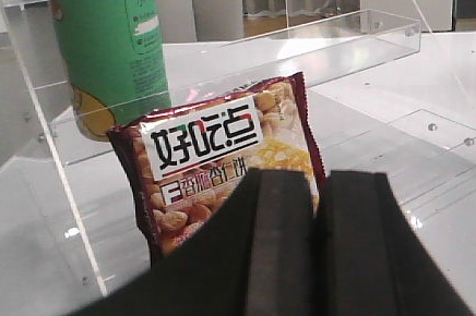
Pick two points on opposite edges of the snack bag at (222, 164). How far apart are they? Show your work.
Actual size ≈ 13.3 cm
Endpoints: (133, 194), (312, 136)
Size in the image = √((312 − 133)² + (194 − 136)²) = 188 px
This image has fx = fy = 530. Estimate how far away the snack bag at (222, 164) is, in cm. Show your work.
Distance = focal length × actual size ÷ size in the image = 530 × 13.3 ÷ 188 = 37.5 cm
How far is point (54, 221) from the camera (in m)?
0.456
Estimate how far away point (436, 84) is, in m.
0.709
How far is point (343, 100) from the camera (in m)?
0.670
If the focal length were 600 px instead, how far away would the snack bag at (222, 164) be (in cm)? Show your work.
Distance = focal length × actual size ÷ size in the image = 600 × 13.3 ÷ 188 = 42.4 cm
